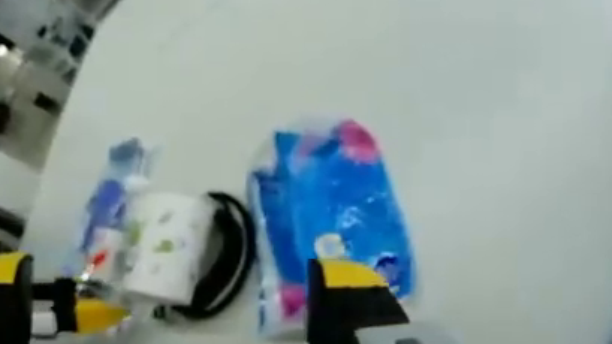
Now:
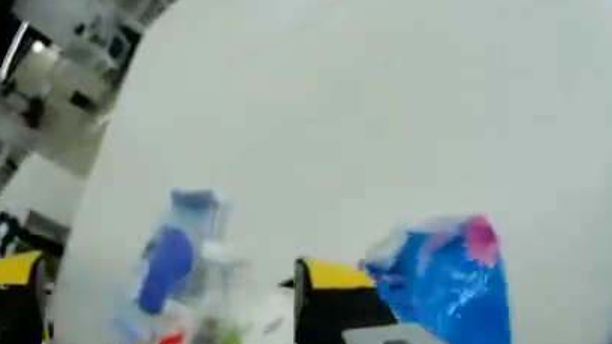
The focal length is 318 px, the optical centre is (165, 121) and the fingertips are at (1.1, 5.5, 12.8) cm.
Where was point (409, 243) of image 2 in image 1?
[279, 143]
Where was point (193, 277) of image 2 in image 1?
[119, 208]
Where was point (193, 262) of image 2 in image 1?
[121, 198]
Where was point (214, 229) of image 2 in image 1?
[140, 172]
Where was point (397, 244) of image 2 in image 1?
[274, 150]
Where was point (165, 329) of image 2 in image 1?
[93, 250]
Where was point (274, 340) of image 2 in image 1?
[167, 230]
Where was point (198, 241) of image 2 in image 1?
[124, 181]
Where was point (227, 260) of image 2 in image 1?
[144, 188]
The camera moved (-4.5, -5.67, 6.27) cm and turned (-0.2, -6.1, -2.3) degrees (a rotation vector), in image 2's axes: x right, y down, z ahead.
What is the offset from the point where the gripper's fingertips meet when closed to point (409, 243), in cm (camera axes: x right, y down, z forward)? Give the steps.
Match in image 1: (279, 143)
Lens distortion: too large to triangulate
Estimated depth ≈ 13.8 cm
Right of the camera ≈ 14.6 cm
Down from the camera ≈ 7.3 cm
Offset = (right, down, depth) − fingertips = (14.6, 7.3, 13.8) − (1.1, 5.5, 12.8) = (13.5, 1.8, 1.0) cm
Between the fingers? no
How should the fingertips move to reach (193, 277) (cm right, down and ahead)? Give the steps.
Match in image 1: (119, 208)
Lens distortion: too large to triangulate
Estimated depth ≈ 31.0 cm
Right of the camera ≈ 3.0 cm
Down from the camera ≈ 16.7 cm
Offset = (right, down, depth) − fingertips = (3.0, 16.7, 31.0) − (1.1, 5.5, 12.8) = (1.9, 11.2, 18.2) cm
Between the fingers? no
